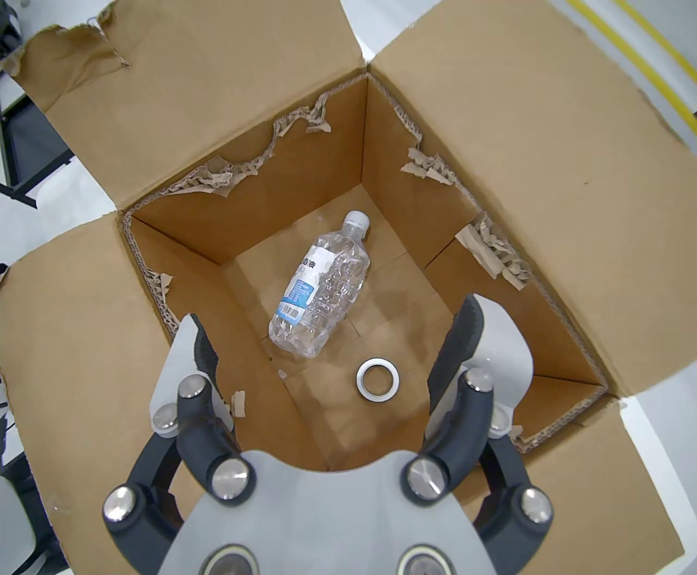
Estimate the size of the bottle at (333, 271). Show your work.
Physical size ≈ 17.7 cm
Opposite edges: (288, 350), (365, 215)
Size in pixels = √((365 - 288)² + (350 - 215)²) = 155 px
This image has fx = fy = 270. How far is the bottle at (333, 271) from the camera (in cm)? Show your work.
Depth = focal length · physical size / size in pixels = 270 · 17.7 / 155 = 30.8 cm
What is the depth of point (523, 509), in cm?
6.2
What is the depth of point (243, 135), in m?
0.202
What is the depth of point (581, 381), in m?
0.174
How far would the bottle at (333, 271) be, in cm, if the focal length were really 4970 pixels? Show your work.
Depth = focal length · physical size / size in pixels = 4970 · 17.7 / 155 = 567.5 cm
